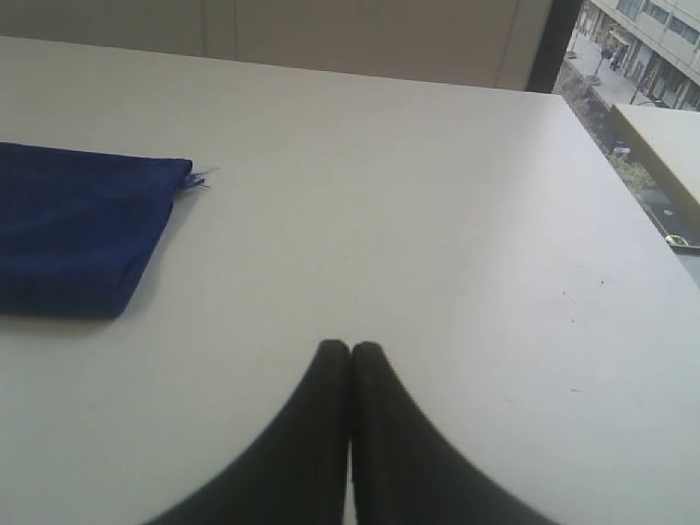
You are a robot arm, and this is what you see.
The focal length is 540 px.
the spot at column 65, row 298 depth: 32.6 centimeters.
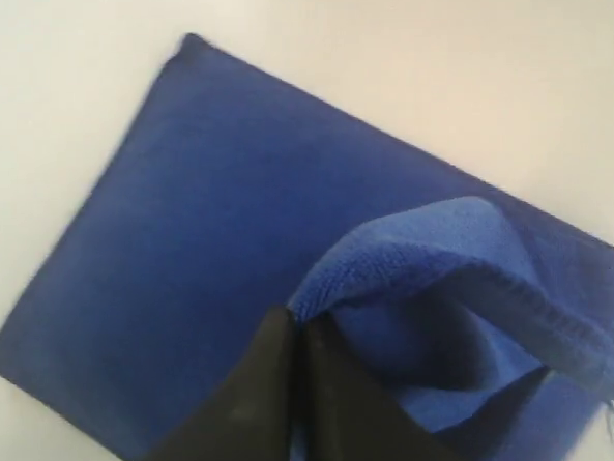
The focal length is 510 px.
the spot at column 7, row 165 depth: 39.3 centimeters.
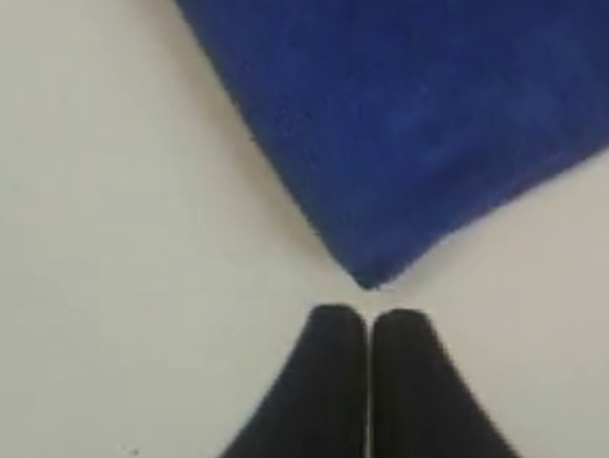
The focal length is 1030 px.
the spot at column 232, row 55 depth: 19.7 centimeters.
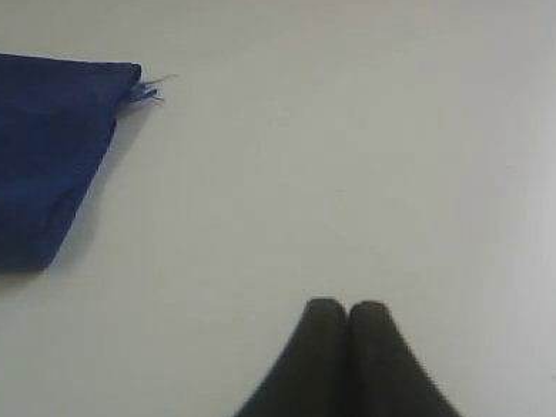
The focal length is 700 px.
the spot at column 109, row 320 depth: 32.2 centimeters.
